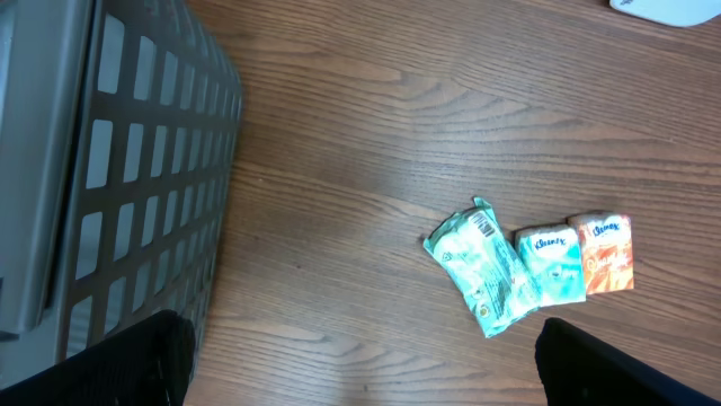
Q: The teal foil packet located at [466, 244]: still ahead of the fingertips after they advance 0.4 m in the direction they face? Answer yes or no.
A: no
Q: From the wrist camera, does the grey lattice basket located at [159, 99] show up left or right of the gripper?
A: left
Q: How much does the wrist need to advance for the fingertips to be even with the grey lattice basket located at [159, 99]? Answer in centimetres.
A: 10.5 cm
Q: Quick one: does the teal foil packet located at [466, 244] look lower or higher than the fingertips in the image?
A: higher
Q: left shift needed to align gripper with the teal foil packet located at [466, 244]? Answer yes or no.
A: no
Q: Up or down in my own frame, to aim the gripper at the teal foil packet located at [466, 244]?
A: down
